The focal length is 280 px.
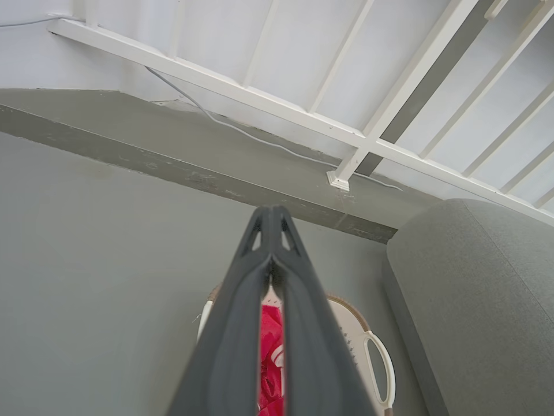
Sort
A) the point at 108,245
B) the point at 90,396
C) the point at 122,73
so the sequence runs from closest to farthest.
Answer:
the point at 90,396, the point at 108,245, the point at 122,73

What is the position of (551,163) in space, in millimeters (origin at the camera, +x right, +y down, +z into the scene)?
(908, -146, 937)

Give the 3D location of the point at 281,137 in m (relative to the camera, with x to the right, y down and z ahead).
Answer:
(0.016, -0.264, 1.043)

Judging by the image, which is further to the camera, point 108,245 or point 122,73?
point 122,73

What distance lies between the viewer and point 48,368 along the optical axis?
1.231ft

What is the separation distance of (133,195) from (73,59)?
0.392 m

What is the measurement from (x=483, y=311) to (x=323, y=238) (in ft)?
1.354

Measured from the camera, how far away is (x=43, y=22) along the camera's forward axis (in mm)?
559

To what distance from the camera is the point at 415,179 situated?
3.871 feet

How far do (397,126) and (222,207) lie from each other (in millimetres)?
691

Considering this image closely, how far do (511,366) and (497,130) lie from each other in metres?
0.874

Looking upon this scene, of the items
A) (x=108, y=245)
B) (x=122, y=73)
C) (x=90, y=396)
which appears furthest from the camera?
(x=122, y=73)

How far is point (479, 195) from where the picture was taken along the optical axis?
98.7cm

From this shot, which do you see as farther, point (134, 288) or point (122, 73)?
point (122, 73)

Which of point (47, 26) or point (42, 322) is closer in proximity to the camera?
point (42, 322)

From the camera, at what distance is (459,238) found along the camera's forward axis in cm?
56.1

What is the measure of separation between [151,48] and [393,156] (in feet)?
2.414

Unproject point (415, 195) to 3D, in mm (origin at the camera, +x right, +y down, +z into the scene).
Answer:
(552, -51, 1155)

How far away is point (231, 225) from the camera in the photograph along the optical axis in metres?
0.716

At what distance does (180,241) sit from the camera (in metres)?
0.618

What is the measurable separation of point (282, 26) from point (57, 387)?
0.981m

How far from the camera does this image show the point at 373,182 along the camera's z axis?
3.515 ft

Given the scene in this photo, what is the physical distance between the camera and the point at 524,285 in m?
0.456
